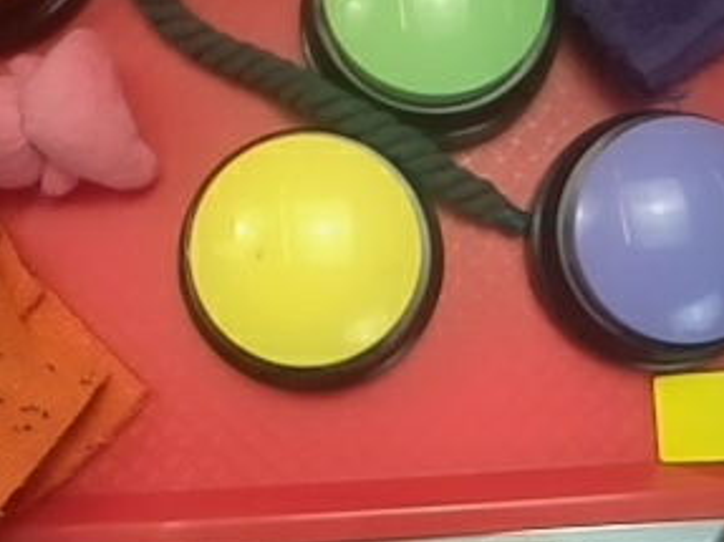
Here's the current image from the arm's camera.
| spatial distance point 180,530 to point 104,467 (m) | 0.034 |
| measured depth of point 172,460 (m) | 0.280 |
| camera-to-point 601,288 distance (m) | 0.255 |
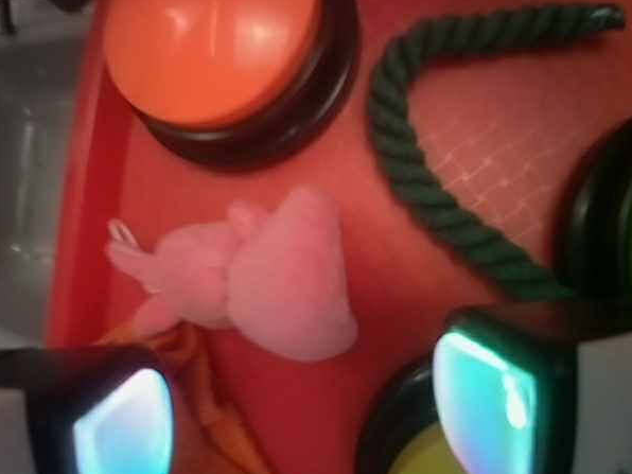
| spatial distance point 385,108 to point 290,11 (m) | 0.039 |
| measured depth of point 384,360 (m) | 0.114 |
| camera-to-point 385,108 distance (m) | 0.108 |
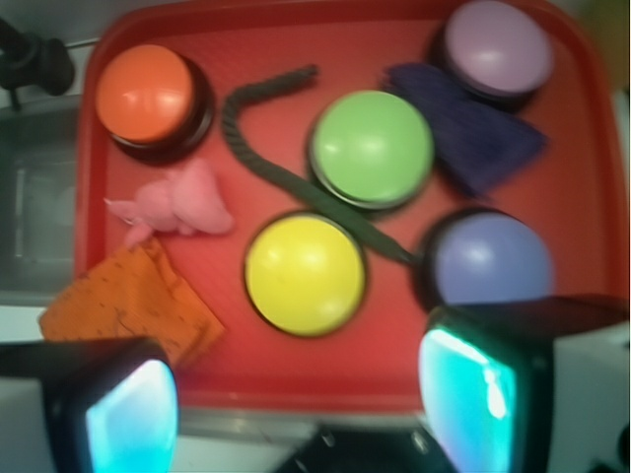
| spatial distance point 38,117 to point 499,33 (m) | 0.374 |
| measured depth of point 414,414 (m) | 0.215 |
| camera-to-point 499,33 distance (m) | 0.199 |
